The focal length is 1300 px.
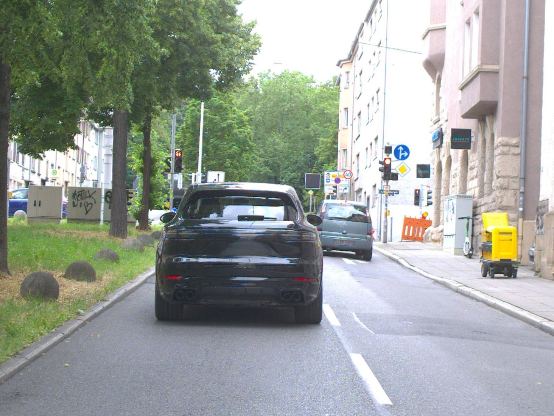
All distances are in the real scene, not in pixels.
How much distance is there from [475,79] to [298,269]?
25.3m

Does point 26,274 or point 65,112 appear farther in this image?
point 65,112

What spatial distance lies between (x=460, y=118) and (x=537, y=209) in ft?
36.3

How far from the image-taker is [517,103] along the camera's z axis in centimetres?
3482

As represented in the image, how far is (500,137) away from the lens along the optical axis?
3694cm

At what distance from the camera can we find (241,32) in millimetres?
35116

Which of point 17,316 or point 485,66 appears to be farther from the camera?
point 485,66

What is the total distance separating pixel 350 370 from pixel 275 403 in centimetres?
200

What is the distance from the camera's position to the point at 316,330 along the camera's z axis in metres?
15.1

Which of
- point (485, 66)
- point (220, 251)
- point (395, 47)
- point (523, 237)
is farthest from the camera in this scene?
point (395, 47)

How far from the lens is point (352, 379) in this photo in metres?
10.9

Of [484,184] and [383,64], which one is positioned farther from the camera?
[383,64]

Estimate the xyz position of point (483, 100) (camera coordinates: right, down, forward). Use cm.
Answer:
(589, -305, 3692)

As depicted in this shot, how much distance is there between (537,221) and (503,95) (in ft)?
11.9

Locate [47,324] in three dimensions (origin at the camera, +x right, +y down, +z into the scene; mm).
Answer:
(-2378, 1190, 13398)

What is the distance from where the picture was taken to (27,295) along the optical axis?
16508 millimetres

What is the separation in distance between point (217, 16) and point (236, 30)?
140cm

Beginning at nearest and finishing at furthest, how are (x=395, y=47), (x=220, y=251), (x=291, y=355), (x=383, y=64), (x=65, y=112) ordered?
(x=291, y=355) < (x=220, y=251) < (x=65, y=112) < (x=395, y=47) < (x=383, y=64)

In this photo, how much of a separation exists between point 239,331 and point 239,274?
0.65 m

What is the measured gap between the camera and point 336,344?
13421 mm

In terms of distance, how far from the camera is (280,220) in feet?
47.7

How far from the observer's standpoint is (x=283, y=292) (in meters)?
14.3

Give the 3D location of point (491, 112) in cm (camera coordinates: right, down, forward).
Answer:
(616, -272, 3726)
